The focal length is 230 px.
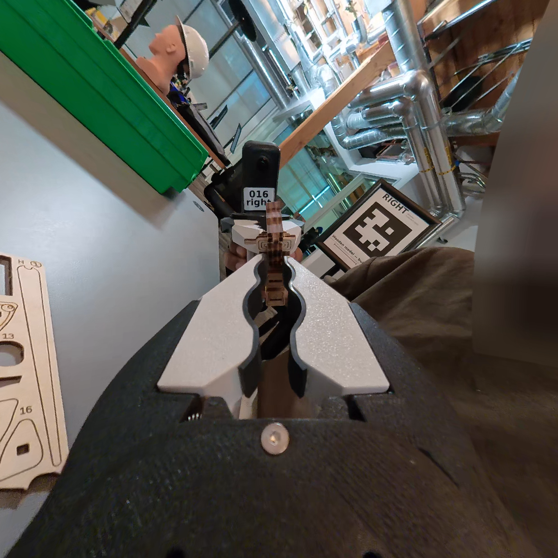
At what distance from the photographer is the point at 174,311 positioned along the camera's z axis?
0.216 meters

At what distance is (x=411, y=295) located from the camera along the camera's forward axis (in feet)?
1.101

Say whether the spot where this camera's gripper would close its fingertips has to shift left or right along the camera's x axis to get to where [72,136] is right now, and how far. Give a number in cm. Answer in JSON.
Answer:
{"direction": "left", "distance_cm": 25.7}

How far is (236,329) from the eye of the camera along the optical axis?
82 millimetres

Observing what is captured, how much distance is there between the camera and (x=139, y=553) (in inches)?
1.44

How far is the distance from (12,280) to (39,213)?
0.076 m

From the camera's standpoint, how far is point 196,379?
6.6 centimetres

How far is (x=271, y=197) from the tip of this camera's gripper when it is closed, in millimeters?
178

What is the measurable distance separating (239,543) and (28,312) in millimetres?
145

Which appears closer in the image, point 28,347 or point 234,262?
point 28,347

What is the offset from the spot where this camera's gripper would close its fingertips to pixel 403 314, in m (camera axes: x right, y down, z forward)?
(0.172, 0.063, 0.169)

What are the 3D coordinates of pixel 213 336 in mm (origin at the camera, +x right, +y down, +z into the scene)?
(-22, 20, 79)

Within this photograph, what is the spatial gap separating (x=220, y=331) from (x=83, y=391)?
91 mm

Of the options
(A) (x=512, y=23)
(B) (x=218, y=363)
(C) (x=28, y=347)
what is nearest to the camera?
(B) (x=218, y=363)

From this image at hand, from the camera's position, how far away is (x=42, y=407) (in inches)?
3.83

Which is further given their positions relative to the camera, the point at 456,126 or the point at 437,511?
the point at 456,126

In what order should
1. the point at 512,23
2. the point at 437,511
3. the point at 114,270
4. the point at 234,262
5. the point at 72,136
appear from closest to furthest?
the point at 437,511 < the point at 114,270 < the point at 234,262 < the point at 72,136 < the point at 512,23

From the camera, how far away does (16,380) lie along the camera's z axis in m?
0.098

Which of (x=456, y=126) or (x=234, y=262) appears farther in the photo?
(x=456, y=126)

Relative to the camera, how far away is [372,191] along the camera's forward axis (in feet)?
2.592

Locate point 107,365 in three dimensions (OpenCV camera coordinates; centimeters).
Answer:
(-9.8, 4.9, 13.3)

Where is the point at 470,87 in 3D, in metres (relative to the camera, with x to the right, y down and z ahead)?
(1.944, -1.944, 2.375)

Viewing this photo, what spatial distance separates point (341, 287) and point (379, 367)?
0.387 m

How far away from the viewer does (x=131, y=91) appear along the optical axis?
1.076ft

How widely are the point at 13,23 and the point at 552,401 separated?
0.688 meters

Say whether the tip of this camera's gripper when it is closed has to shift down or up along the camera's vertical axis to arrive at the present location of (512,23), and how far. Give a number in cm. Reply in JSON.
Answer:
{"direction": "up", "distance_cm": 215.3}

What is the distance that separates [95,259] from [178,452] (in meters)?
0.188
